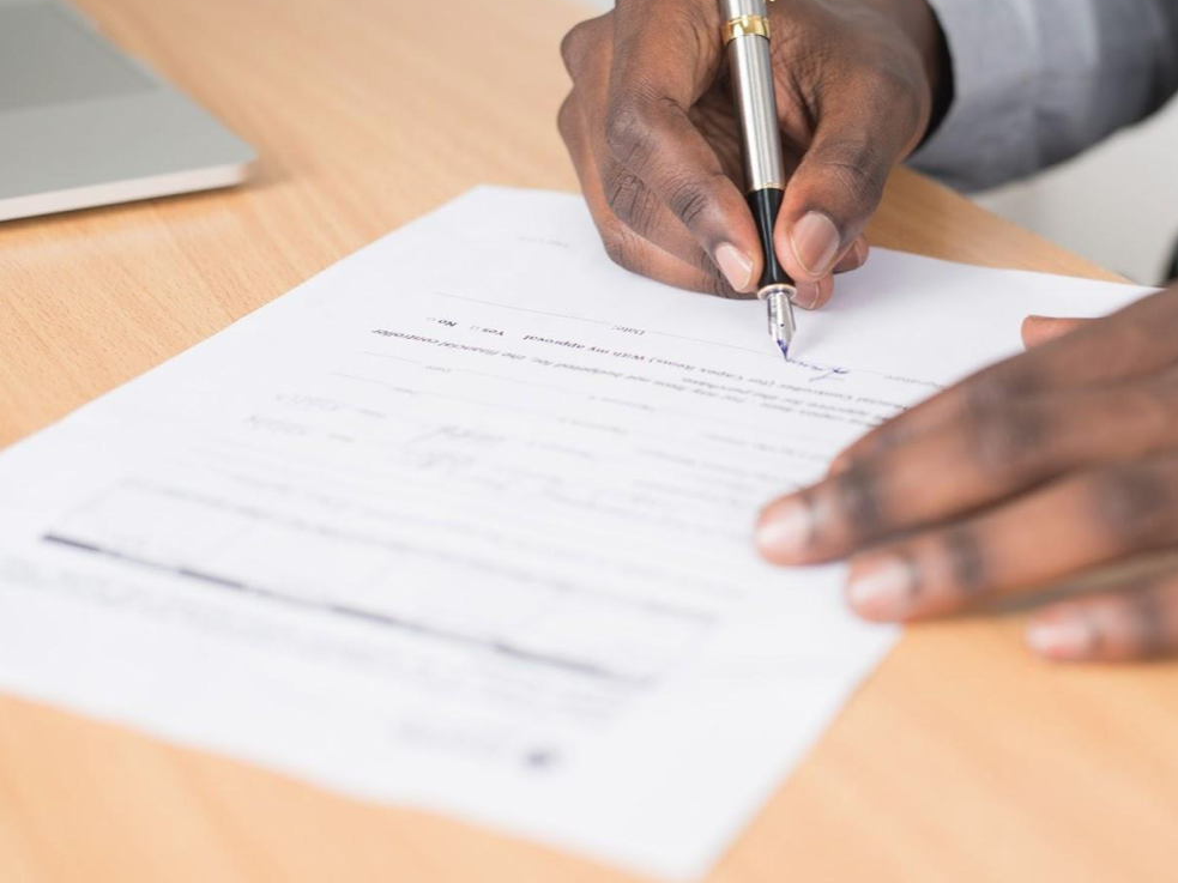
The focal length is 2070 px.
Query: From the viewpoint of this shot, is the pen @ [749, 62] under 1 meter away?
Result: yes
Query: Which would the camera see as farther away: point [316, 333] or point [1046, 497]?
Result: point [316, 333]
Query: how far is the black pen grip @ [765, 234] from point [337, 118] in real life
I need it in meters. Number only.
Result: 0.193
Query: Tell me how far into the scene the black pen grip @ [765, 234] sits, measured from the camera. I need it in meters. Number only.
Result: 0.496
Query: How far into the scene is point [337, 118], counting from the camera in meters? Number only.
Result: 0.630
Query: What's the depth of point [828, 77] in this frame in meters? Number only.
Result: 0.545
